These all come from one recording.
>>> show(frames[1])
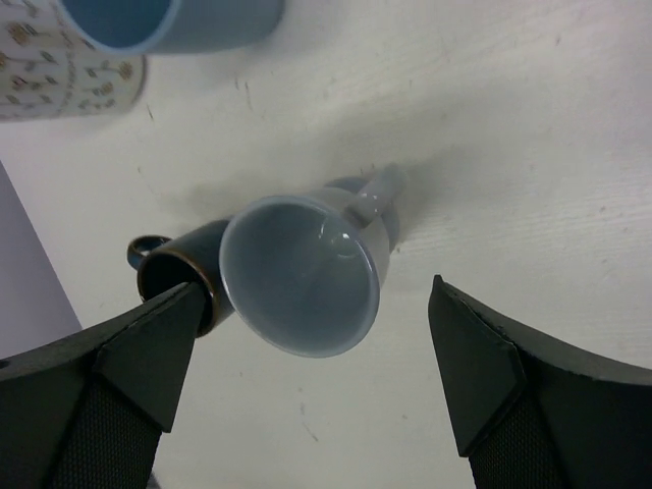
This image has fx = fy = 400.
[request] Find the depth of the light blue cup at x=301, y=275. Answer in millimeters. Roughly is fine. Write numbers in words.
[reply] Two hundred forty-five millimetres
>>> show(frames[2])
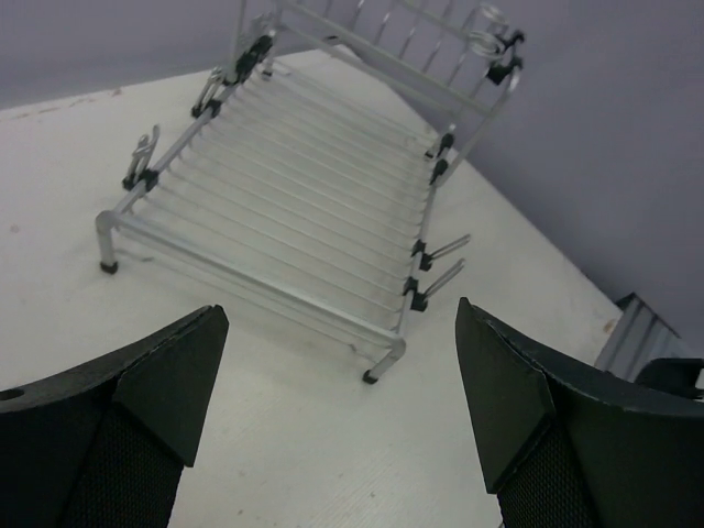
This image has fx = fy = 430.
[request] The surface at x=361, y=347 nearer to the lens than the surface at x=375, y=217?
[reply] Yep
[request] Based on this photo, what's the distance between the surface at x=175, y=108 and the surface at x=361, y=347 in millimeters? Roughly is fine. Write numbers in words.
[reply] Four hundred eleven millimetres
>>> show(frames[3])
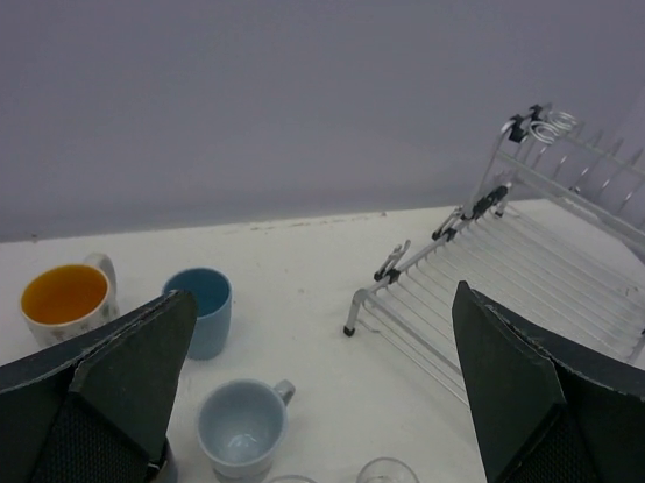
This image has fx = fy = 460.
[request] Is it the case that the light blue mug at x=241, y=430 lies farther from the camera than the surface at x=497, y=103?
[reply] Nope
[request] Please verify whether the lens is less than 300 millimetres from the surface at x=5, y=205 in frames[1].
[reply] Nope
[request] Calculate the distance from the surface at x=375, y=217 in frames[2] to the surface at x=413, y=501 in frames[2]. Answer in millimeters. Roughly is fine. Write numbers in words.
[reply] Three hundred fifty-eight millimetres
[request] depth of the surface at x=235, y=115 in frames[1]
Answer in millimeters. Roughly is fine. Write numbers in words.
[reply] Two hundred ninety millimetres
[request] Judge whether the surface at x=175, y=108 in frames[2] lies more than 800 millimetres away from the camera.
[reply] Nope
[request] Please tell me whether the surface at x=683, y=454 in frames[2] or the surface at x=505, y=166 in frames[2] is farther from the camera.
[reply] The surface at x=505, y=166 in frames[2]
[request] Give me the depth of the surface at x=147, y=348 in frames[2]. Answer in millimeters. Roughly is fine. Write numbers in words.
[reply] One hundred six millimetres
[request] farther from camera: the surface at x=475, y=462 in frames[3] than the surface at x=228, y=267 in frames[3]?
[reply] Nope
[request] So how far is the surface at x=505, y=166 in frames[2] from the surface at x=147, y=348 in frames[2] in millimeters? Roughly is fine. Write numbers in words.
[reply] Seven hundred seventy-one millimetres
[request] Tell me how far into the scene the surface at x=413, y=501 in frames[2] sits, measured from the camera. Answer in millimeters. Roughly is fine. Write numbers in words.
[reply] Four hundred twenty millimetres
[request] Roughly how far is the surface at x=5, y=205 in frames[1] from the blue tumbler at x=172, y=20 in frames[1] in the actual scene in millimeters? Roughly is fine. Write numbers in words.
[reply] Three hundred eighty-nine millimetres
